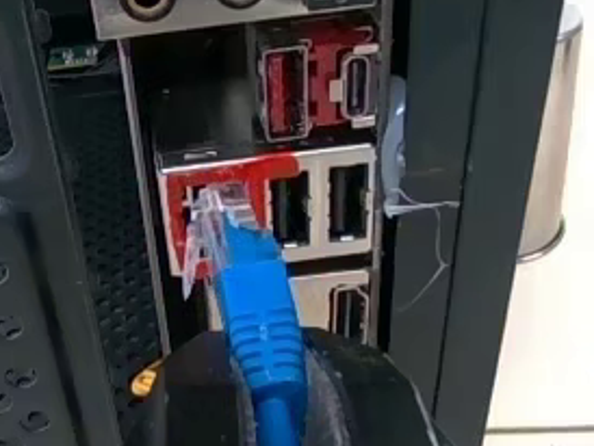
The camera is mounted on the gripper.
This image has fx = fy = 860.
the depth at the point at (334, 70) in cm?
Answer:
12.4
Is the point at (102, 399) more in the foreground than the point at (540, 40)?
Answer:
no
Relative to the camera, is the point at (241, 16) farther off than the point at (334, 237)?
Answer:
no
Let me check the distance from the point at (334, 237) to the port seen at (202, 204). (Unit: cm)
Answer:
2.3
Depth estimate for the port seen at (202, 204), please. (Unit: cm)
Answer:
12.8
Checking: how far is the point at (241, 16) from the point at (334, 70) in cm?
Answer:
1.7
